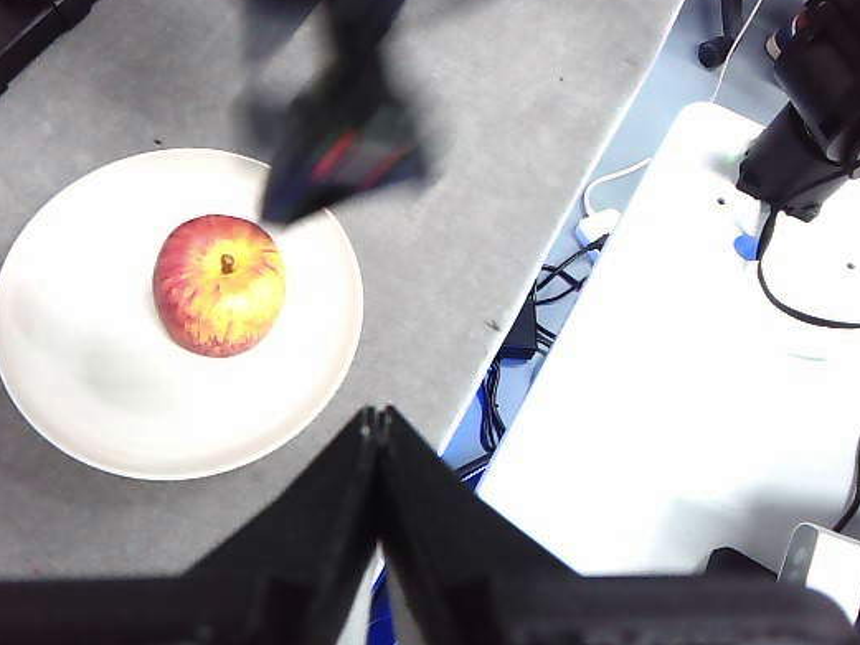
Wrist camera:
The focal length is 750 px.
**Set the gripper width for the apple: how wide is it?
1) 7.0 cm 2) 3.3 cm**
1

